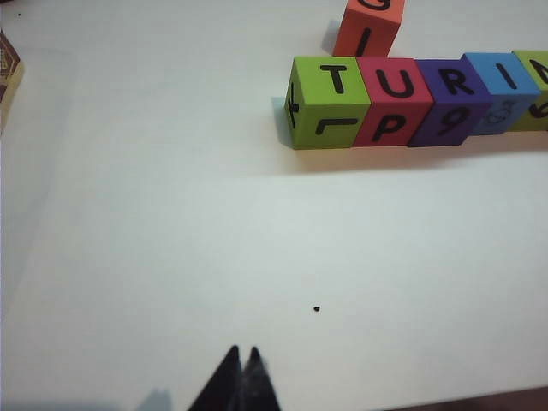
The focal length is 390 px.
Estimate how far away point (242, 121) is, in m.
0.324
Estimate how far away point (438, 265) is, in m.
0.278
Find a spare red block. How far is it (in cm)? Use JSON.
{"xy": [368, 26], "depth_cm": 35.2}
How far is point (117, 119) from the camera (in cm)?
30.7
